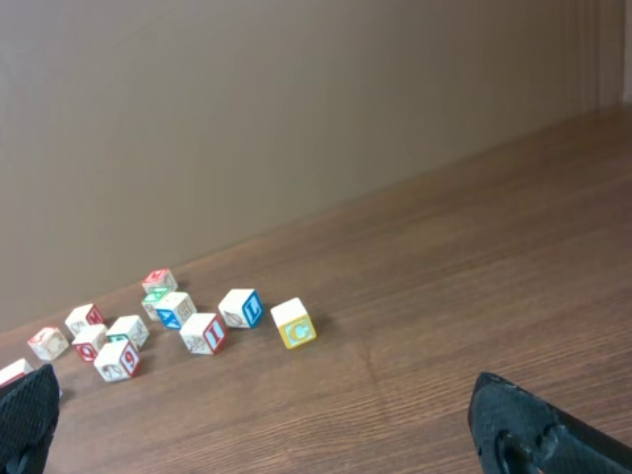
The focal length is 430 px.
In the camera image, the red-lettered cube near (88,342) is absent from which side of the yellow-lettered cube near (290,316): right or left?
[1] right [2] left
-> 1
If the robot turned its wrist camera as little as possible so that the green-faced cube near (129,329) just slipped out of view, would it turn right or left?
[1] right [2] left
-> 1
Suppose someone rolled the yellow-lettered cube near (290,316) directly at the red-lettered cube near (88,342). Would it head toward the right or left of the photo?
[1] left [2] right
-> 1
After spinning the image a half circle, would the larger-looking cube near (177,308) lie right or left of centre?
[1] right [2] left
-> 1
